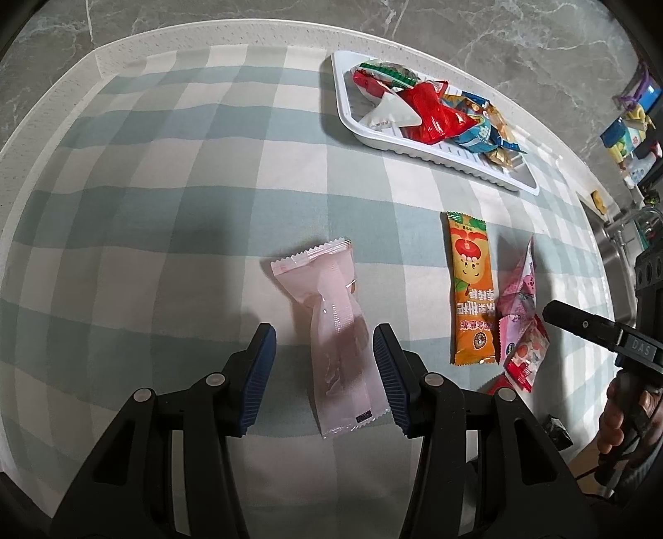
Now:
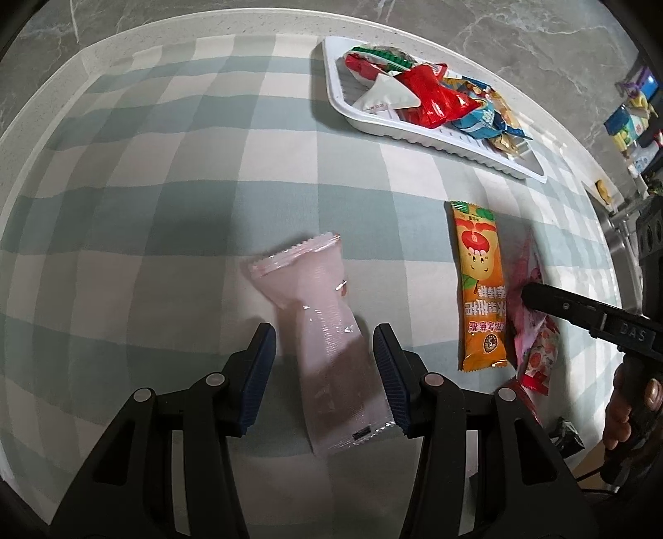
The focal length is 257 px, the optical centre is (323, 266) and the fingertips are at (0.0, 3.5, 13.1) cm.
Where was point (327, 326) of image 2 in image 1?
[339, 318]
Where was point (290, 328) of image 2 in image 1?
[305, 320]
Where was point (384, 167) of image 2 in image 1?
[386, 179]
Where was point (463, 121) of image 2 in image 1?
[461, 137]
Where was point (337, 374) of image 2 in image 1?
[345, 362]
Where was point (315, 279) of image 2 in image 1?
[330, 277]
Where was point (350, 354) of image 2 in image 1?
[357, 344]
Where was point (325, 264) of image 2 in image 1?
[338, 265]
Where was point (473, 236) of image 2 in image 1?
[466, 244]
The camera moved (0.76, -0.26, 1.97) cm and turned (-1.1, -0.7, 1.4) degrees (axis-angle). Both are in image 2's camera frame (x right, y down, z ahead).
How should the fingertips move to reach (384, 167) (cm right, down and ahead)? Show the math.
Same point in image 1: (386, 179)
Lens distortion: small
Without the rotation = (386, 179) rotated by (1.1, 0.7, -1.4) degrees = (388, 172)
Disparity in y = 172 − 167 = 5 px, too small to triangulate
Depth by eye ≈ 18.5 cm
Right of the camera ≈ 4.7 cm
Down from the camera ≈ -7.7 cm
From the fingertips = (right, down, depth) − fingertips = (4.7, -7.7, 18.5) − (0.0, 3.5, 13.1) = (4.7, -11.2, 5.4) cm
Would closing now pinch that exact spot? no
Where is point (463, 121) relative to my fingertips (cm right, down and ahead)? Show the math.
Same point in image 1: (461, 137)
Lens distortion: too large to triangulate
Depth by eye ≈ 20.7 cm
Right of the camera ≈ 14.6 cm
Down from the camera ≈ -15.1 cm
From the fingertips = (right, down, depth) − fingertips = (14.6, -15.1, 20.7) − (0.0, 3.5, 13.1) = (14.6, -18.6, 7.6) cm
Would closing now pinch that exact spot? no
